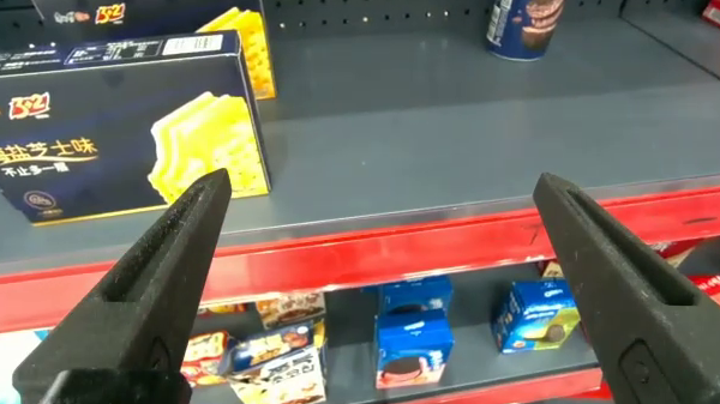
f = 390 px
Need depth of point <69, 293> from the camera.
(A) 3.5 in
(B) 9.2 in
(C) 5.6 in
B
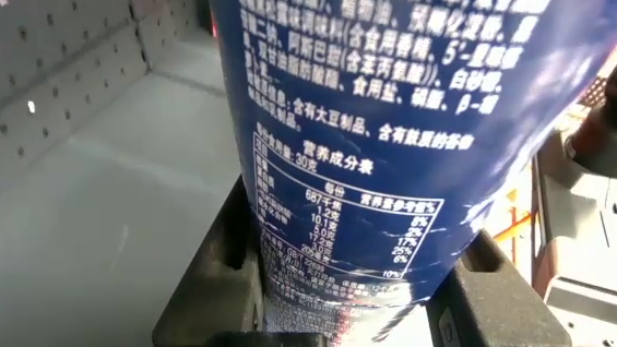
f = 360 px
Need depth of point <187, 214> from the camera.
(A) 7.6 in
(B) 10.7 in
B
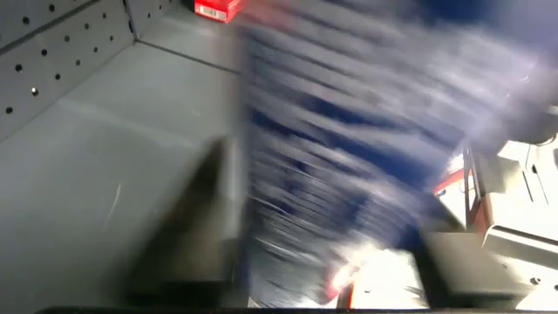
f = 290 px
Need depth of point <15, 222> from the camera.
(A) 7.2 in
(B) 10.6 in
A
